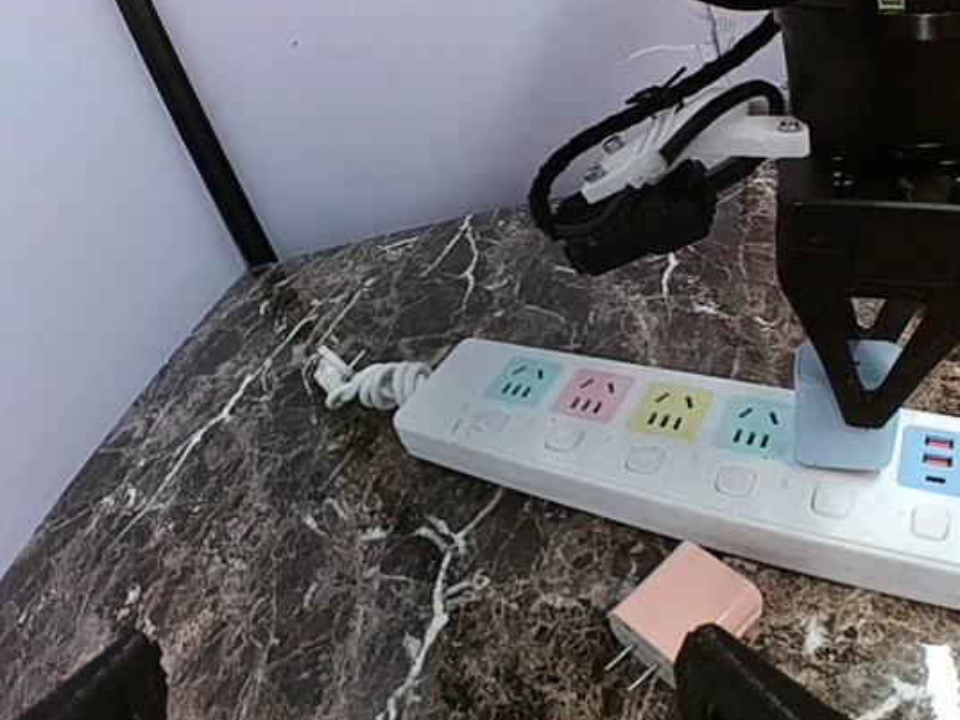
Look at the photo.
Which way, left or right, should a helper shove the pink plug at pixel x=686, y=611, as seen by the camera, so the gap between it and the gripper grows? right
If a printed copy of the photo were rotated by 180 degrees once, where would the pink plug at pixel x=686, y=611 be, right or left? left
